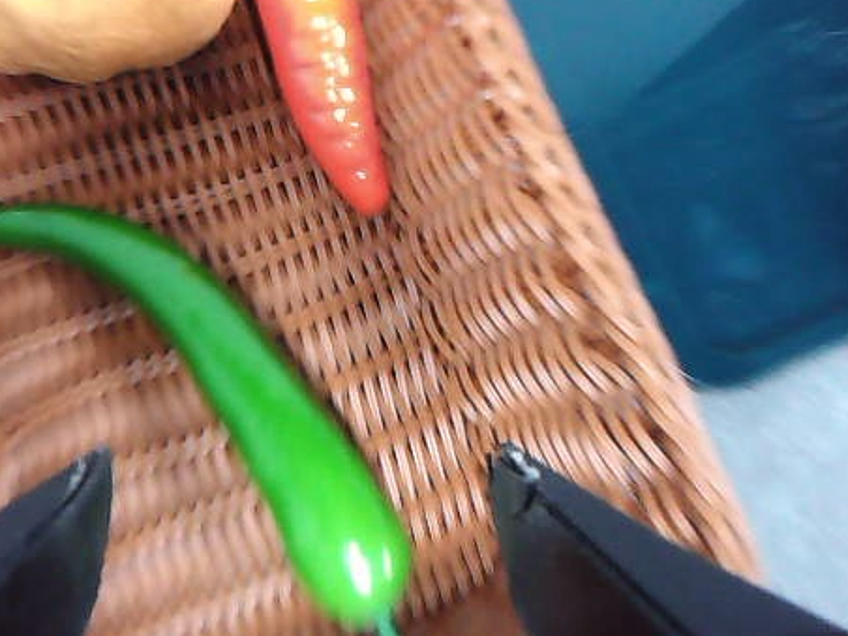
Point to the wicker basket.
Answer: (499, 321)
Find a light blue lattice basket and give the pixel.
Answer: not in the image
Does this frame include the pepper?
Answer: yes
